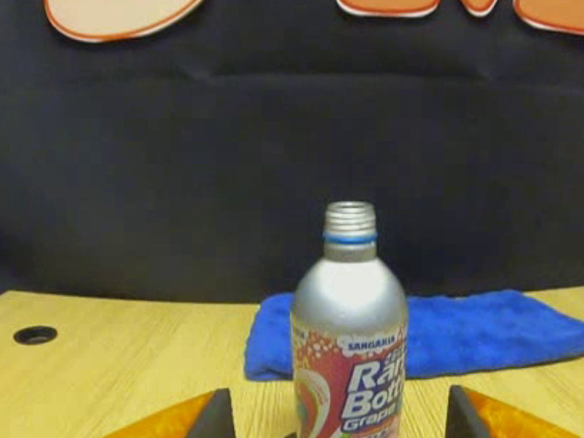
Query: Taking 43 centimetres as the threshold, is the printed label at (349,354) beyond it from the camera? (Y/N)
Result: N
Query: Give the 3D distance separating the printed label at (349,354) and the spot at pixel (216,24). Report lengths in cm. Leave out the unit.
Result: 42.9
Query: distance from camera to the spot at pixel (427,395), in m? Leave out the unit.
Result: 0.343
